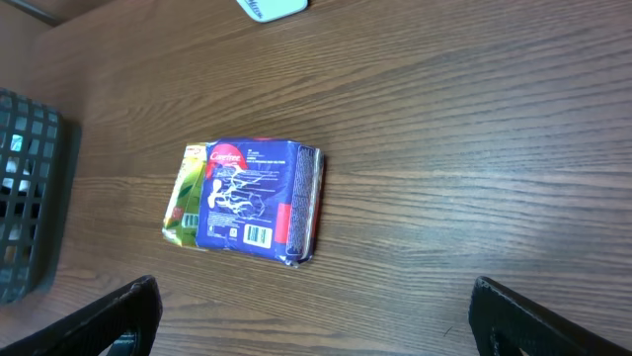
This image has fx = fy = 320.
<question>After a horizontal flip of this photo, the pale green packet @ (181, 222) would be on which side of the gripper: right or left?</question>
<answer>right</answer>
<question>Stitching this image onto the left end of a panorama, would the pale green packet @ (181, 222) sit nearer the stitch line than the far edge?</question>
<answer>no</answer>
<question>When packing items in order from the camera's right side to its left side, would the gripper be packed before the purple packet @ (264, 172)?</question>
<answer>yes</answer>
